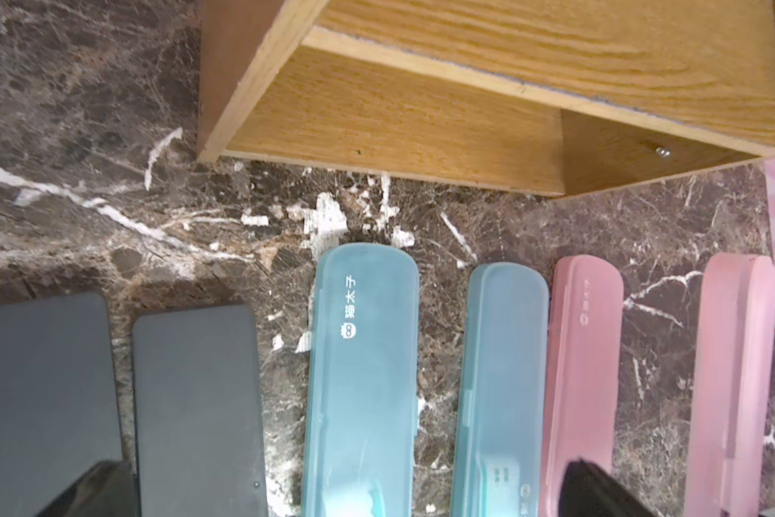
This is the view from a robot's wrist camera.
Relative to the end effector, the blue lid at x=362, y=419 falls on the right.
Along the camera's viewing axis, the blue lid at x=362, y=419 is 11.8 in out.
The gap between the jaw tips and the pink pencil case at x=583, y=309 is about 14.7 in.
